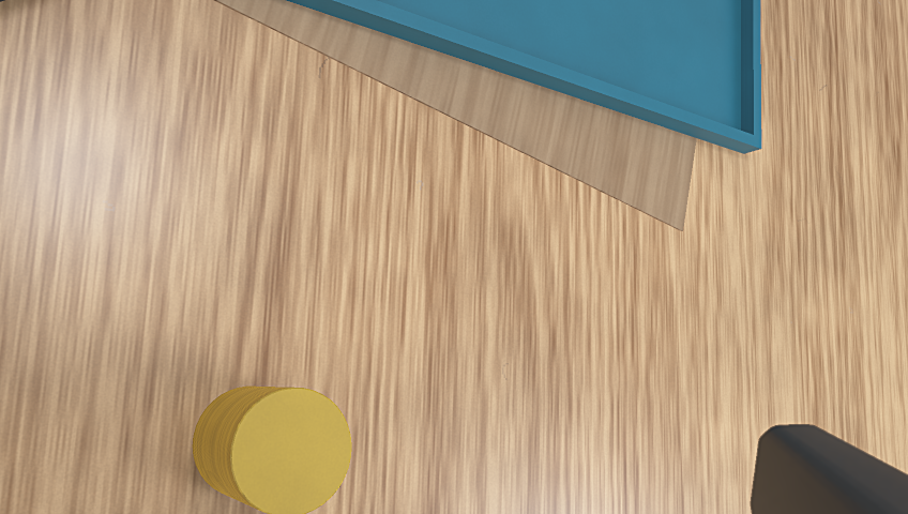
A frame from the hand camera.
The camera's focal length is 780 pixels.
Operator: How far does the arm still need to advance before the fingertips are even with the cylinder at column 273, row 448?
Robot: 10.0 centimeters
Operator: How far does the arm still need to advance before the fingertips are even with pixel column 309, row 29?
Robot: 20.6 centimeters
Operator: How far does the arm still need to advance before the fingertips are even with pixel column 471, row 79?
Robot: 23.5 centimeters
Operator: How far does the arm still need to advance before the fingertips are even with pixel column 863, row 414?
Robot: 28.9 centimeters
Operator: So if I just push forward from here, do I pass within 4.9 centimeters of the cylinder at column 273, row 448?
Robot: No
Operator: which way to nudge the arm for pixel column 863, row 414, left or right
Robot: Right
